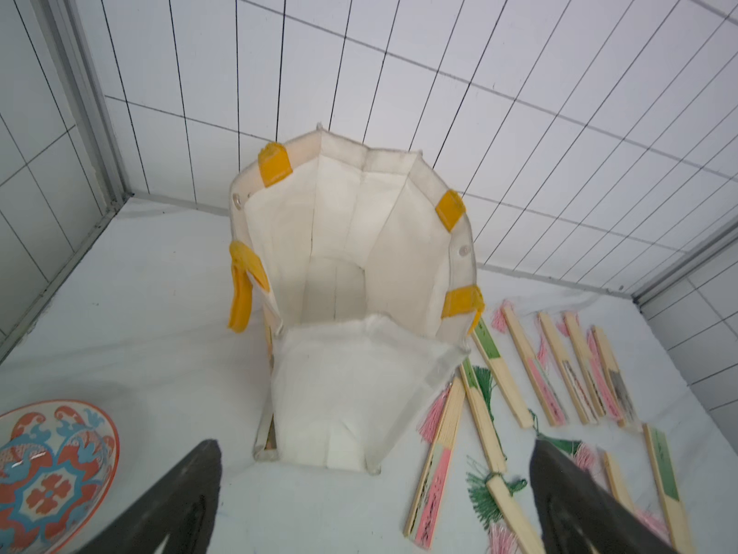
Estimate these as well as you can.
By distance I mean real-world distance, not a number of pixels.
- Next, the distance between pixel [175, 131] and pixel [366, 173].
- 12.5 inches
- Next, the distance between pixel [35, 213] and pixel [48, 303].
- 4.2 inches
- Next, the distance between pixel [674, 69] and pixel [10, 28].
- 32.7 inches
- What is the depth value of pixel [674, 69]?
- 17.7 inches
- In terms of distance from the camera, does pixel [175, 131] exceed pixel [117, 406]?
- Yes
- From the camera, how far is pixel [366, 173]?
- 15.6 inches
